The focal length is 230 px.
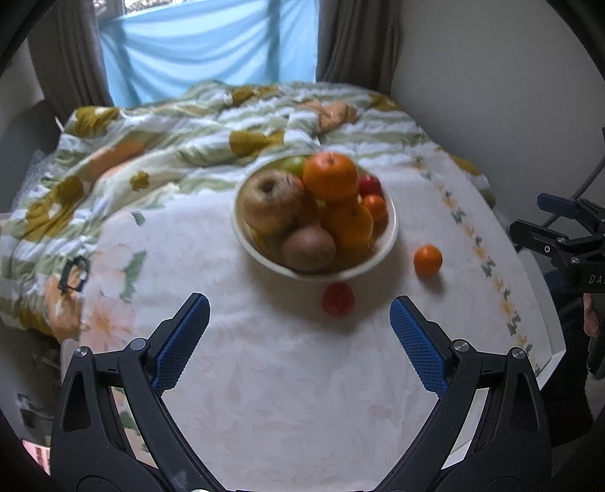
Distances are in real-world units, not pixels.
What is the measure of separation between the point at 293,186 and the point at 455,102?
39.02 inches

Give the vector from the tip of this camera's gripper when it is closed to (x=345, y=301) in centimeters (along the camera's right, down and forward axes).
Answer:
(4.3, 3.2, 8.3)

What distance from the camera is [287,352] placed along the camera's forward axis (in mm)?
201

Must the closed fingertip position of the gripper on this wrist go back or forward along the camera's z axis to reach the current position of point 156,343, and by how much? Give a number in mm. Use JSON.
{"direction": "back", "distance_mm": 65}

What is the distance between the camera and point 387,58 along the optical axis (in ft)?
3.308

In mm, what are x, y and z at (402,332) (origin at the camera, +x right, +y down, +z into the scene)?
(48, 47, 95)

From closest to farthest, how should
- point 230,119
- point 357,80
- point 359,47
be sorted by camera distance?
point 230,119
point 359,47
point 357,80

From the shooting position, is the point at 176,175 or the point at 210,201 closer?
the point at 210,201

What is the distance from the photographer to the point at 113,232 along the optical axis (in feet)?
0.878

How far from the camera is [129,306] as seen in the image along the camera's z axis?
20.9 centimetres

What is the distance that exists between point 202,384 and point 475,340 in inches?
12.14

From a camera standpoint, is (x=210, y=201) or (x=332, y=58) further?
(x=332, y=58)

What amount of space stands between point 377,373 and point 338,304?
3.26 inches

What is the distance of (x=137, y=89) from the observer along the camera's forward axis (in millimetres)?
971

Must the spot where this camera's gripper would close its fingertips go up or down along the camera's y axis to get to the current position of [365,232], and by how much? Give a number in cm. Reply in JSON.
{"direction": "up", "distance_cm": 3.4}

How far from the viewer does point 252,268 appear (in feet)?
0.831

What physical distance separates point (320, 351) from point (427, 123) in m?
1.173

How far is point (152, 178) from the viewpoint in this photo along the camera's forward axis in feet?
1.864

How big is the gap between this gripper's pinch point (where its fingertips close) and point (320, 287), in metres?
0.117

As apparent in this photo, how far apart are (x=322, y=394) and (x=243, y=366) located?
0.080m

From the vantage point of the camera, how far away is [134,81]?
0.920 m

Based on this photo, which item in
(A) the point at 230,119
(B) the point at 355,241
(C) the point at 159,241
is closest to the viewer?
(B) the point at 355,241

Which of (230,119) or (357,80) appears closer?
(230,119)

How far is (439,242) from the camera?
285 mm

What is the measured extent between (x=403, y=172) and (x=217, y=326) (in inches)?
14.71

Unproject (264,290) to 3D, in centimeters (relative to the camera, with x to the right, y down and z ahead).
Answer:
(-3.9, 6.2, 23.8)

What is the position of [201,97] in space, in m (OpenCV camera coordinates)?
(-0.464, -0.626, 0.886)
